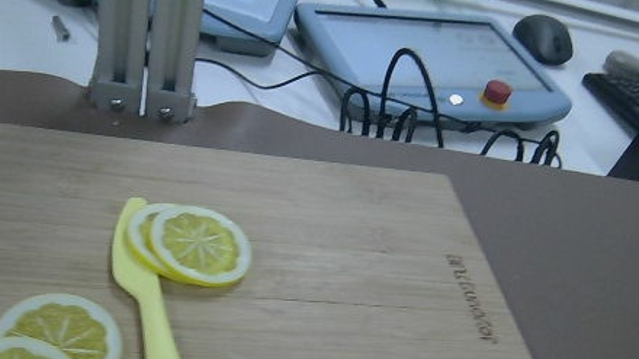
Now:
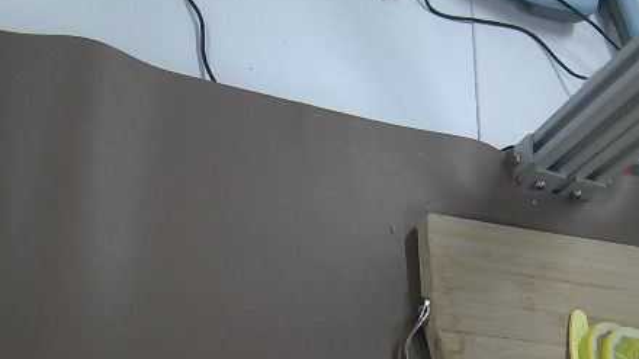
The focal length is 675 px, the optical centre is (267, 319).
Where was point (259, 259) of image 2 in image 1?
out of view
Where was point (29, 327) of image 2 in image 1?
out of view
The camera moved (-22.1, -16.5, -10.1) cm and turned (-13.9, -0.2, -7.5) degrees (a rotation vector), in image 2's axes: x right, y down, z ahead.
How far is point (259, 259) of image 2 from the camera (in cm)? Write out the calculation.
Match in image 1: out of view, so can't triangulate
Depth ≈ 43.0 cm
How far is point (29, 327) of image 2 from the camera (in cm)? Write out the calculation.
Match in image 1: out of view, so can't triangulate
Depth ≈ 37.7 cm
